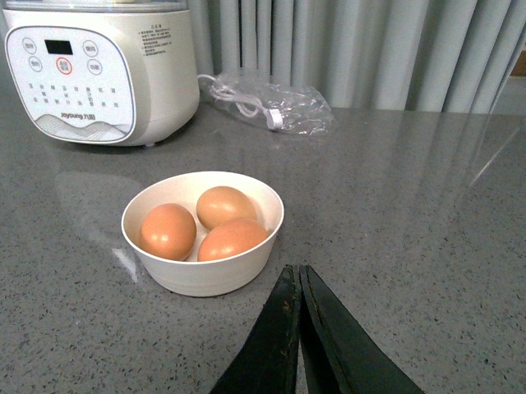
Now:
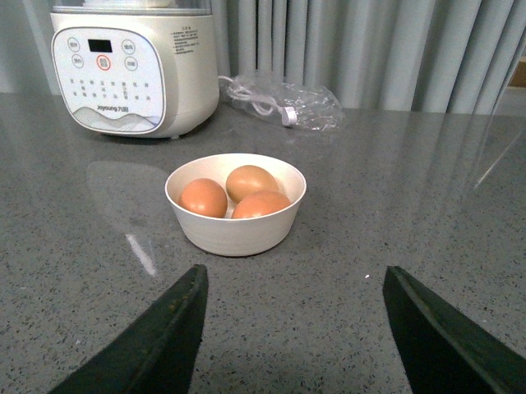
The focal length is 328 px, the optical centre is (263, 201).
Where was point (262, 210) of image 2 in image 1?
[233, 247]
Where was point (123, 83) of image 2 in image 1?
[87, 88]
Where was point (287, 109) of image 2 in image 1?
[272, 112]
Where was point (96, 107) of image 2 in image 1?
[60, 115]
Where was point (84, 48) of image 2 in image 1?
[41, 50]
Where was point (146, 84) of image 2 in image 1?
[113, 90]
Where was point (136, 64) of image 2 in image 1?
[100, 67]
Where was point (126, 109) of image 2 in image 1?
[93, 117]
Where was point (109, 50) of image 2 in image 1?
[69, 52]
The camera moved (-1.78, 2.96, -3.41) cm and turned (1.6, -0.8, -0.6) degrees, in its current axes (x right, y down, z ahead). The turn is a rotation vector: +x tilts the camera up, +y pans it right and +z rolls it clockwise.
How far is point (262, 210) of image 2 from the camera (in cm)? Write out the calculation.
Same point in image 1: (233, 247)
Lens distortion: small
Corrected for the turn = (233, 247) rotated by (-1.6, 0.8, 0.6) degrees = (237, 256)
Parallax in y = 256 - 210 = 46 px
Pixels from centre = 256 - 201 = 55 px
Depth = (focal length * move down - pixels from centre * move ahead) / parallax = (328 * 2.96 - 55 * (-3.41)) / 46 = (970.88 - (-187.55)) / 46 = 1158.43 / 46 = 25.2 cm
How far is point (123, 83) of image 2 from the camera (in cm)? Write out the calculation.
Same point in image 1: (87, 88)
Lens distortion: small
Corrected for the turn = (87, 88) rotated by (-1.6, 0.8, 0.6) degrees = (96, 97)
Parallax in x = 96 - 123 = -27 px
Pixels from centre = 96 - 263 = -167 px
Depth = (focal length * move right - pixels from centre * move ahead) / parallax = (328 * (-1.78) - (-167) * (-3.41)) / (-27) = (-583.84 - 569.47) / (-27) = -1153.31 / (-27) = 42.7 cm
